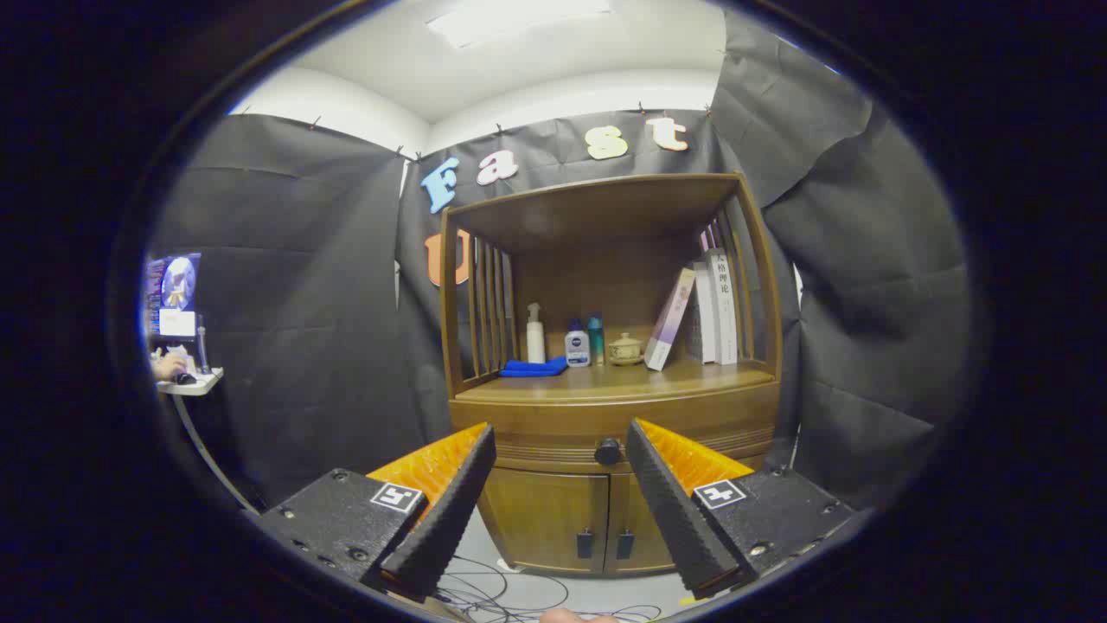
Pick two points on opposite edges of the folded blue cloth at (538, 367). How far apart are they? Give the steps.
True size ≈ 15.9 cm
Opposite edges: (500, 370), (568, 365)
Size in the image = sqrt((568 - 500)^2 + (370 - 365)^2) = 68 px
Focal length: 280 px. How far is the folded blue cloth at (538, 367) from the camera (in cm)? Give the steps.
Distance from the camera = focal length * true size / size in the image = 280 * 15.9 / 68 = 65.5 cm
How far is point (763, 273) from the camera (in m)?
0.355
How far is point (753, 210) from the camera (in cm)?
34.9
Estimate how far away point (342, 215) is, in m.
0.874
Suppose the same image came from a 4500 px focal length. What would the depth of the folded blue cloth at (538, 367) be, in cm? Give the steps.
Distance from the camera = focal length * true size / size in the image = 4500 * 15.9 / 68 = 1052.2 cm
